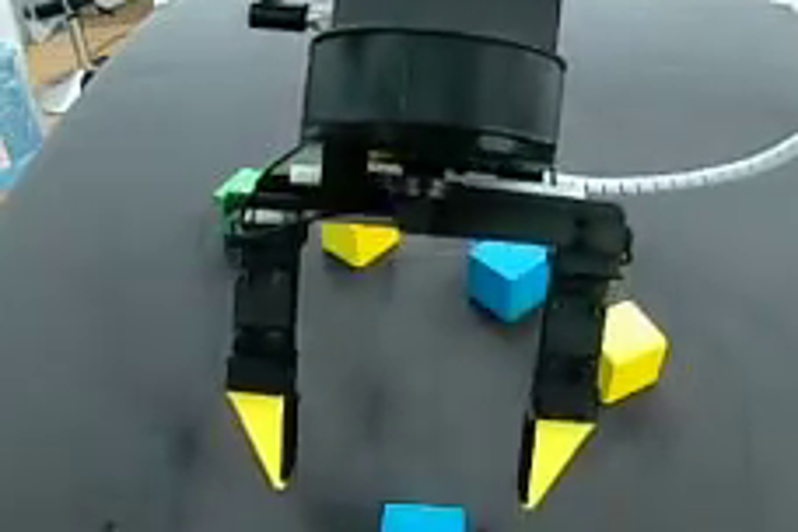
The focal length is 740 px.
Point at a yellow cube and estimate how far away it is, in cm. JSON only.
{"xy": [638, 348], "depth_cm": 32.3}
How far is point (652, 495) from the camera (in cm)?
31.0
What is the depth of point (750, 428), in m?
0.33
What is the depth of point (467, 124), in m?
0.16
